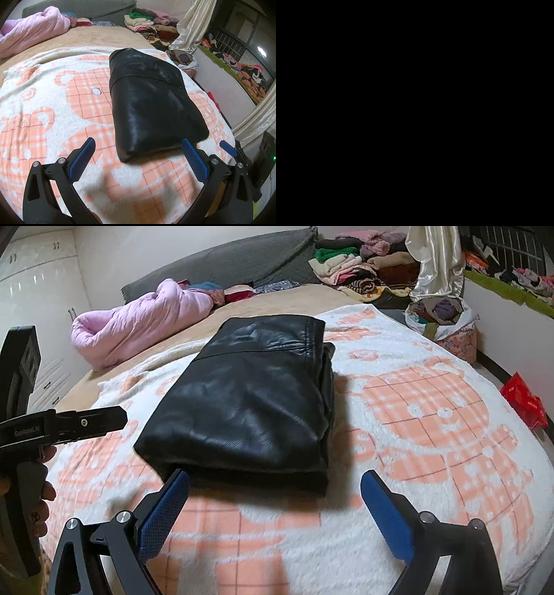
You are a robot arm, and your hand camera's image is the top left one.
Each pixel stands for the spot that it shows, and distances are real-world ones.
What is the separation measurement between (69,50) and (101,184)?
54.4 centimetres

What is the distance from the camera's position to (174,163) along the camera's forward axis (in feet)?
0.717

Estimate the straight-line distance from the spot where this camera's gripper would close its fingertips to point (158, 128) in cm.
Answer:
4.9

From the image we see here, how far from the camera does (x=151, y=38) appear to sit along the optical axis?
4.376 feet

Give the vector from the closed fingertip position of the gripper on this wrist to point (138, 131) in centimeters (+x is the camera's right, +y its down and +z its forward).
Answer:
(0.1, -0.2, 2.3)

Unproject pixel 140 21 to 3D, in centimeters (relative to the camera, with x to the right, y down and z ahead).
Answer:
(3.8, -129.8, 116.6)

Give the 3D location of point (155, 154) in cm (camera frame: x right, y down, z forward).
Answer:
(3.9, 10.2, 22.1)

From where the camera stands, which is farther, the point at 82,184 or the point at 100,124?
the point at 100,124

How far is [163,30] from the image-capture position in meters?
1.319

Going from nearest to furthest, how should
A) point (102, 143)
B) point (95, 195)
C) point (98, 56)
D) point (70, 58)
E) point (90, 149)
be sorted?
point (90, 149)
point (95, 195)
point (102, 143)
point (70, 58)
point (98, 56)

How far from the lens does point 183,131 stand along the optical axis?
0.598 feet

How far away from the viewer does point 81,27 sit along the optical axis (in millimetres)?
910

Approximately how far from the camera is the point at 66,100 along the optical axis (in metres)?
0.236

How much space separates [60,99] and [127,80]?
0.631 ft

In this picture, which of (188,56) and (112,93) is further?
(188,56)

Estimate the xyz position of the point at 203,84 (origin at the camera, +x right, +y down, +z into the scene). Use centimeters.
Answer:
(111.6, -42.8, 152.3)

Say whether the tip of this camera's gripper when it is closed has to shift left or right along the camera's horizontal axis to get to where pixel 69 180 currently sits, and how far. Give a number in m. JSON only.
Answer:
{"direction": "left", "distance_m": 0.048}

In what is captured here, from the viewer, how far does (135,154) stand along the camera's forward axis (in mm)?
146

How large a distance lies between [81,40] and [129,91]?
72.7 centimetres

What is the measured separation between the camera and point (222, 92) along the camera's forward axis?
124.8 cm

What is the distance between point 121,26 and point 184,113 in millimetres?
1966

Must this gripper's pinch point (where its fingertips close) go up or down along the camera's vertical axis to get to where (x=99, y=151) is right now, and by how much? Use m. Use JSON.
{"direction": "down", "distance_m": 0.048}

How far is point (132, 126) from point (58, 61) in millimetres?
435

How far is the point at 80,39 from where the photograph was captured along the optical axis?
22.99 inches

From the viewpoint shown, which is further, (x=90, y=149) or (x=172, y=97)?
(x=172, y=97)

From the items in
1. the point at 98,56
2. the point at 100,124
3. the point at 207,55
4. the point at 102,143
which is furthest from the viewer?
the point at 207,55

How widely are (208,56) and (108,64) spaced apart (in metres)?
1.741
